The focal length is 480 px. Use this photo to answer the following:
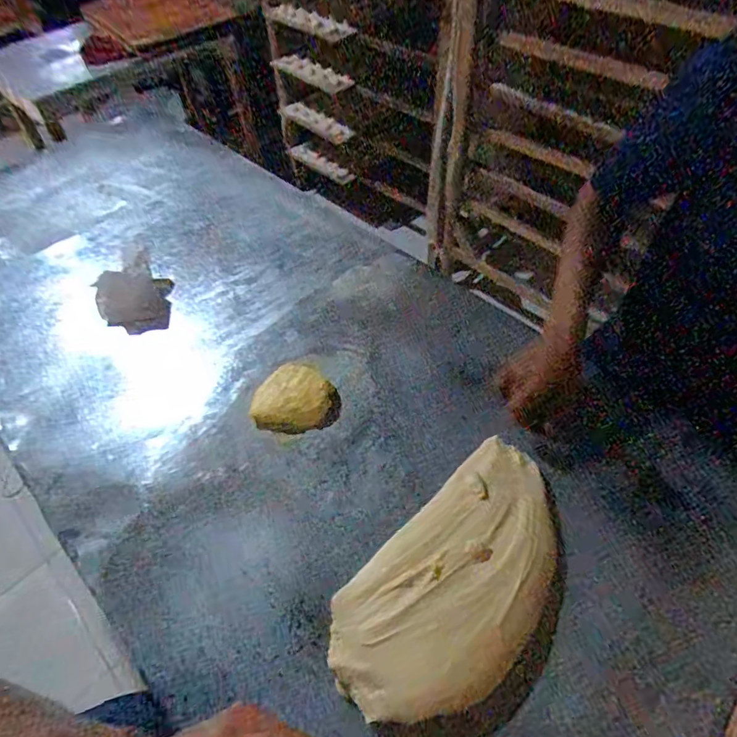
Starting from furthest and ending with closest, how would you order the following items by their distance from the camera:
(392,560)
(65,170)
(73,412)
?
(65,170), (73,412), (392,560)

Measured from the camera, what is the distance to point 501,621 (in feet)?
1.49

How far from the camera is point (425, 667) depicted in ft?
1.42

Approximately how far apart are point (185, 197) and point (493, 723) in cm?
102.3

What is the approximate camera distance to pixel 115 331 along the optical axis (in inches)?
31.32

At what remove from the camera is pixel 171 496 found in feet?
1.88

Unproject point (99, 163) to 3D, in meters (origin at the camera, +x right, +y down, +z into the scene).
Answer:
(-0.656, -0.498, 1.159)

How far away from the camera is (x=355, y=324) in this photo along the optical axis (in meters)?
0.74

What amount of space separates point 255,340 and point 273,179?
1.545ft

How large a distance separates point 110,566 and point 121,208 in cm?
79.5

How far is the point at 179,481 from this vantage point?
58.8 centimetres

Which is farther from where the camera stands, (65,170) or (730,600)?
(65,170)

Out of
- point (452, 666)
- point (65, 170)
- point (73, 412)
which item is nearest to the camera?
point (452, 666)

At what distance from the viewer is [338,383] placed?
2.169 feet

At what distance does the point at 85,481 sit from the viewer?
59.9 centimetres

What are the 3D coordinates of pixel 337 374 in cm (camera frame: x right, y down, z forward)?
(-4.3, 0.9, 66.7)

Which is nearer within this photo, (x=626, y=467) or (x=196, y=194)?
(x=626, y=467)

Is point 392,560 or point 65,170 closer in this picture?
point 392,560

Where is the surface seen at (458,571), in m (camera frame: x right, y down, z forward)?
(0.091, 0.205, 0.481)

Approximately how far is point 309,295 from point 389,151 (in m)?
0.61

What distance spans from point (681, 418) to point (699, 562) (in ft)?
0.50

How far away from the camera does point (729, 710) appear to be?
0.42 meters

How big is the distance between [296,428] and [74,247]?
0.67 meters
